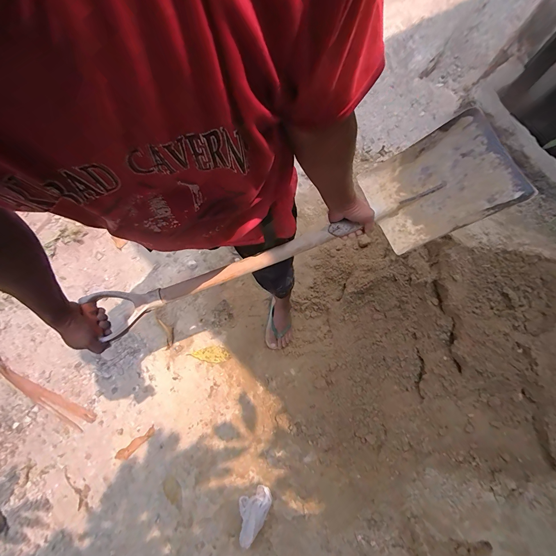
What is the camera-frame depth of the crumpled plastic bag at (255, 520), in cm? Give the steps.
Edges: (263, 485), (243, 548)
Real span parallel to the image plane ≈ 26.4 cm
Apparent span = √((263 − 243)² + (548 − 485)²) = 66 px
Focal length ≈ 280 px
Distance = focal length × real span ÷ apparent span = 280 × 26.4 ÷ 66 = 112.0 cm
